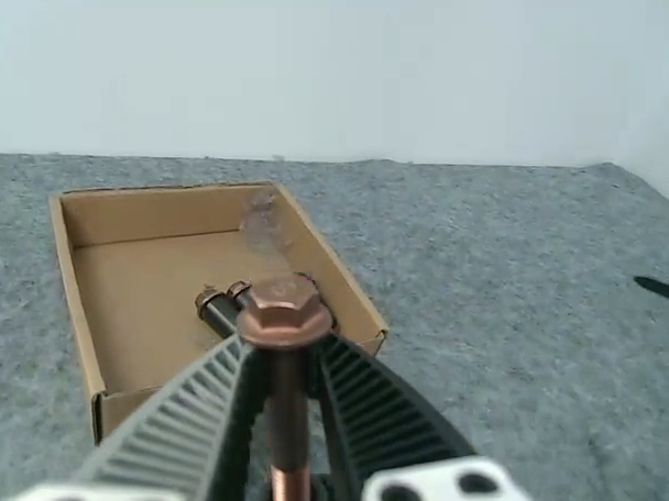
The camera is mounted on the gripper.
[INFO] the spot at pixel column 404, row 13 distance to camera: 51.8 cm
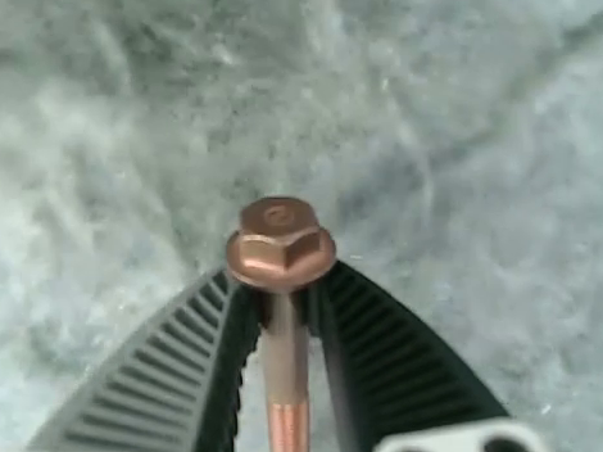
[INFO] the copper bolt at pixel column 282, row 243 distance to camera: 10.6 cm
